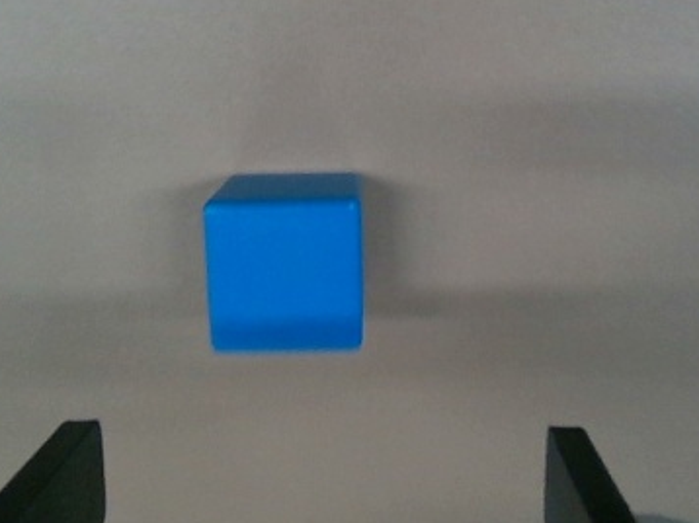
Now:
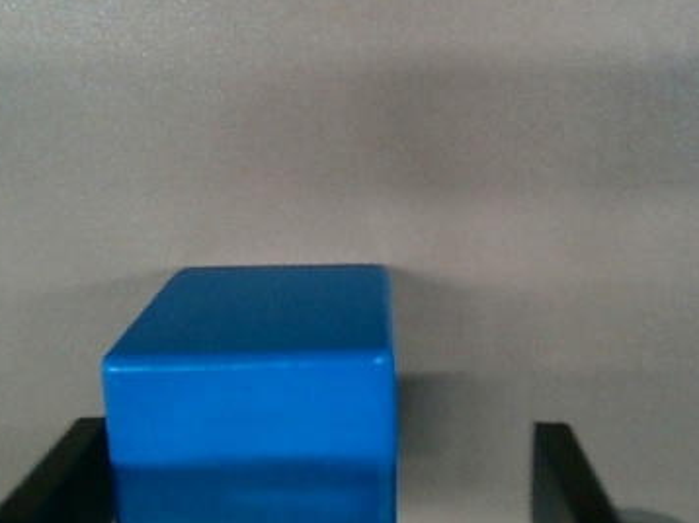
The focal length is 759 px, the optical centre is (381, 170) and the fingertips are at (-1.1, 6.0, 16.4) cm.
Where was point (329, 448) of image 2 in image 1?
[324, 254]
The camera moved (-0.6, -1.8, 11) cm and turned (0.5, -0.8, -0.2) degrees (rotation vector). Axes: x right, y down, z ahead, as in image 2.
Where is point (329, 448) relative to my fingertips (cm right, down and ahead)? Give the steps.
Same point in image 1: (324, 254)
Lens distortion: small
Without the rotation = (324, 254) rotated by (-0.5, 0.8, 0.2) degrees = (334, 260)
Disparity in y = 260 - 448 = -188 px
Pixels from centre = 260 - 170 = 90 px
Depth = (focal length × move down - pixels from centre × move ahead) / disparity = (759 × (-1.8) - 90 × 11) / (-188) = (-1366.2 - 990) / (-188) = -2356.2 / (-188) = 12.5 cm
Right of the camera = (x - centre x) × depth / focal length = (329 - 381) × 12.5 / 759 = -0.9 cm
Down from the camera = (y - centre y) × depth / focal length = (448 - 170) × 12.5 / 759 = 4.6 cm
From the fingertips = (right, down, depth) - fingertips = (-0.9, 4.6, 12.5) - (-1.1, 6.0, 16.4) = (0.2, -1.4, -3.9) cm
Between the fingers? maybe
